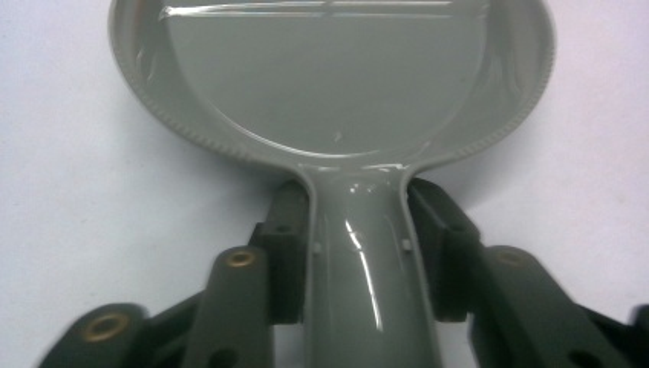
<question>Looking at this photo, what's the depth of the spot at pixel (x=293, y=68)?</question>
<answer>approx. 15.2 cm</answer>
<question>Please tell me the depth of the spot at pixel (x=377, y=246) as seen from the camera.</question>
<answer>approx. 9.8 cm</answer>
<question>What distance separates the spot at pixel (x=253, y=198) from the camera?</question>
<answer>approx. 11.7 cm</answer>
